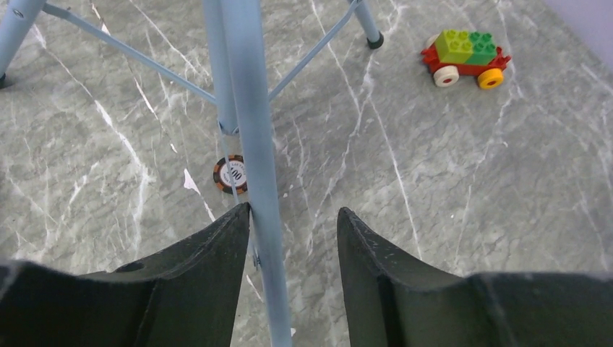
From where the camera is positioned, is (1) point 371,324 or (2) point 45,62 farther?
(2) point 45,62

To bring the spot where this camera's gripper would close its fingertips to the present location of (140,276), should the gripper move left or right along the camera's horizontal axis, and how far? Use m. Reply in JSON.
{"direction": "left", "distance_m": 0.029}

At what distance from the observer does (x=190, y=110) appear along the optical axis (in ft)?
1.039

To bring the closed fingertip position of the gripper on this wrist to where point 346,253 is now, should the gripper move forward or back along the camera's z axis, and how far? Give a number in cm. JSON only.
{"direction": "back", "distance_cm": 3.3}

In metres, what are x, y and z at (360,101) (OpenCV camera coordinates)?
(0.063, -0.085, 0.359)

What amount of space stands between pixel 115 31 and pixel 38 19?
0.073m

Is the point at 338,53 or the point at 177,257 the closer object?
the point at 177,257

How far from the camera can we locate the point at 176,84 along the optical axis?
0.323 meters

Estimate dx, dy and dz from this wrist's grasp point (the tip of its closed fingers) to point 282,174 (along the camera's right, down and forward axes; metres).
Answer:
(-0.017, -0.018, 0.162)

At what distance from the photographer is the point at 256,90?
116 millimetres

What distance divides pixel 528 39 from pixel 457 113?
20.2cm

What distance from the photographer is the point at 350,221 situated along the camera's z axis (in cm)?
11.8

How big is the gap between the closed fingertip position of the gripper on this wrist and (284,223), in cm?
14.9

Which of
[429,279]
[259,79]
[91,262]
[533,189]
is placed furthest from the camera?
[533,189]

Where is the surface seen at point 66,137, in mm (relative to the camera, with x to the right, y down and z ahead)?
(-221, -35, 284)

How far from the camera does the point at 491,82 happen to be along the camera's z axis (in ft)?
1.289

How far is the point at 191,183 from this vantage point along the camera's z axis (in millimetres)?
292

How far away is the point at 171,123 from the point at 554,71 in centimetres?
51.7

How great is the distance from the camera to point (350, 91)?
361mm

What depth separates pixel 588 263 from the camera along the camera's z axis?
343 mm

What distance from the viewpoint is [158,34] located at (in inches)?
13.39

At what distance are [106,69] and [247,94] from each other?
280mm

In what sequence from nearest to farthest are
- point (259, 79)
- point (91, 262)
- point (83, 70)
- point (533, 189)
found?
point (259, 79), point (91, 262), point (83, 70), point (533, 189)

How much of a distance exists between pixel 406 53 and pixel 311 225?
0.259m

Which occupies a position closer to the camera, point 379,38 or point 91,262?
point 91,262

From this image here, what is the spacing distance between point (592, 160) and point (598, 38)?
232 millimetres

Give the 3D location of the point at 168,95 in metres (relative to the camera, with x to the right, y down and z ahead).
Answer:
(-0.140, -0.082, 0.318)
